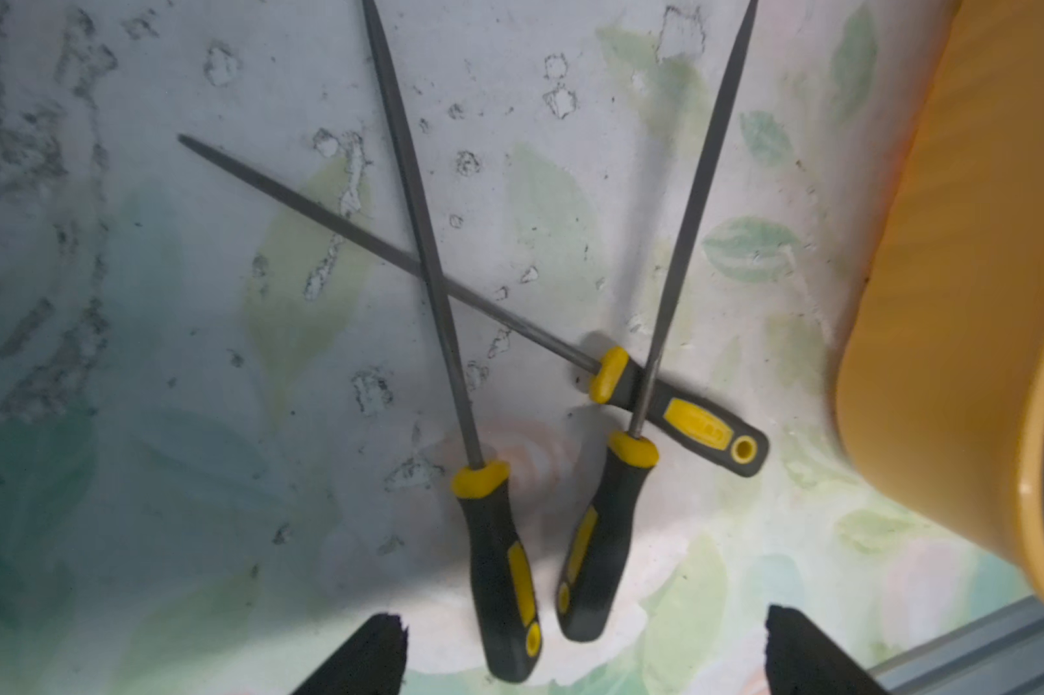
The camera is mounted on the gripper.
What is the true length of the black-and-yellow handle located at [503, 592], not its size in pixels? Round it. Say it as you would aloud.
Six centimetres.
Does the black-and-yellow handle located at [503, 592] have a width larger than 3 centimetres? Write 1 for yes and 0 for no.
0
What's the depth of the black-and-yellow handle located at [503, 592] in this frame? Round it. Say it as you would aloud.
Twelve centimetres.
